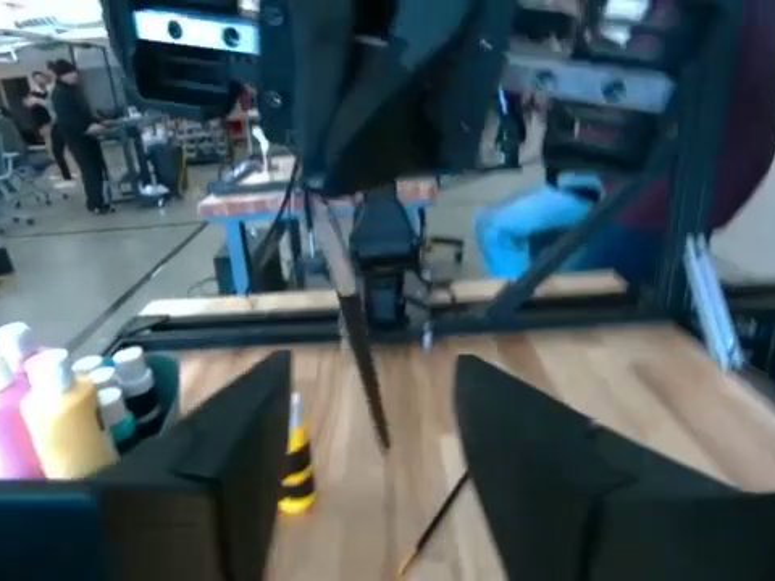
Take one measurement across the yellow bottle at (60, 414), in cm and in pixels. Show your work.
Real size ~ 4.8 cm
Edges: (28, 427), (96, 401)
Size in pixels = sqrt((96 - 28)**2 + (427 - 401)**2) = 73 px
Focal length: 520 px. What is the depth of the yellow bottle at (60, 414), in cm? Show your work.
Distance from the camera = focal length * real size / size in pixels = 520 * 4.8 / 73 = 34.2 cm
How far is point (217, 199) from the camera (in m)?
1.721
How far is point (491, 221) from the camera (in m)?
2.005
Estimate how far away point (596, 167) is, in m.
0.171
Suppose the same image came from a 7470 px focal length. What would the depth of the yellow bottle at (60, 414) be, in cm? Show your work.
Distance from the camera = focal length * real size / size in pixels = 7470 * 4.8 / 73 = 491.2 cm
